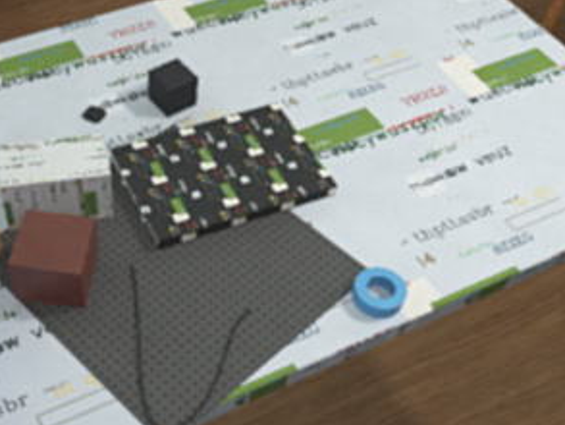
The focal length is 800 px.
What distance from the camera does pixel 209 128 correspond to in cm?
103.1

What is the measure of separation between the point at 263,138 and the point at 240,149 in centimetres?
3.7

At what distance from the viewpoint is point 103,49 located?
3.742ft

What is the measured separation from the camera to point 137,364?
2.636 feet

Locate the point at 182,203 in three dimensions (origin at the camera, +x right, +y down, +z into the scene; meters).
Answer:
(-0.118, -0.011, 0.939)

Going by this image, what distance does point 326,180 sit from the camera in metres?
0.994

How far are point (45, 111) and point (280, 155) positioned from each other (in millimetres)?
317

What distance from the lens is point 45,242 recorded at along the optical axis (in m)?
0.819

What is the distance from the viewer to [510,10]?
4.292 feet

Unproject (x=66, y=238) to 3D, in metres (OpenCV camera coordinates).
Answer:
(-0.228, 0.026, 0.826)

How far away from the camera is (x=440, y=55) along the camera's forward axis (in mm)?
1216

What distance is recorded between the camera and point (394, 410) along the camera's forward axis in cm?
175.3
